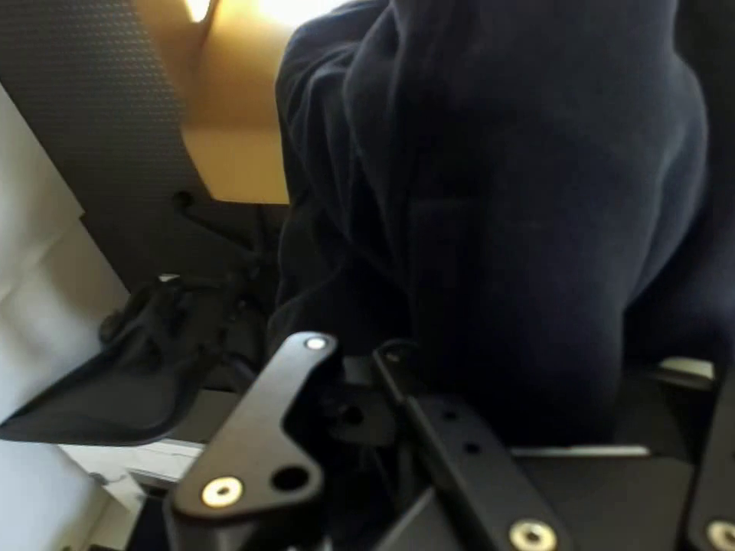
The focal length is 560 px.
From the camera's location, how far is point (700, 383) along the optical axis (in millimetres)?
114

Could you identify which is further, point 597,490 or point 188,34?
point 188,34

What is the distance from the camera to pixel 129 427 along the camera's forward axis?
1.229 m

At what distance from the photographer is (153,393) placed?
4.329 ft

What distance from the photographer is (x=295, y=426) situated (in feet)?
0.346

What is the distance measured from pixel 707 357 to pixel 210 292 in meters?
1.557

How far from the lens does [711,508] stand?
0.071 metres

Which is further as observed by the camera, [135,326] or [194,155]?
[135,326]

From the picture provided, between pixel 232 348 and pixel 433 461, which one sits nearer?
pixel 433 461

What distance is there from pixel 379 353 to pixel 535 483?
48 millimetres

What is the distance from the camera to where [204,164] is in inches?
31.69

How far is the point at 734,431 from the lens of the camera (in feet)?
0.288

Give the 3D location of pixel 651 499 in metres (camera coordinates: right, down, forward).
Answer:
(0.042, 0.034, 0.082)

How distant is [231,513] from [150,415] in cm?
128.9

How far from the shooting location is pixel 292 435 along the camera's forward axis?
104 mm

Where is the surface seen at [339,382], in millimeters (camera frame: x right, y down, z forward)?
(-6, 23, 119)

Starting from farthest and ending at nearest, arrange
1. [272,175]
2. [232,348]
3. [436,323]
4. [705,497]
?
[232,348], [272,175], [436,323], [705,497]

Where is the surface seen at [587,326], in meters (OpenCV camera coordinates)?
(0.041, 0.009, 0.102)

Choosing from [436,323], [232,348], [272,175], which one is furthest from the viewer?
[232,348]

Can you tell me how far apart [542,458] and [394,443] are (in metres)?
0.034

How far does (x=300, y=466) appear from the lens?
3.65 inches

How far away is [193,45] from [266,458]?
86.3 cm

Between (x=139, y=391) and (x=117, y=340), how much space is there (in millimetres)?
213
